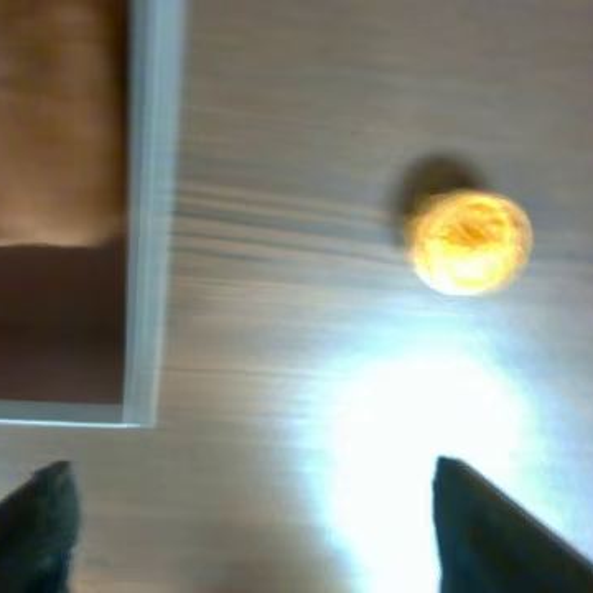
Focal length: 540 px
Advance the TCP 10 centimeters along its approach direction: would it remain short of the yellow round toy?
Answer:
yes
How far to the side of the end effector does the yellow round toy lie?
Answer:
11 centimeters to the right
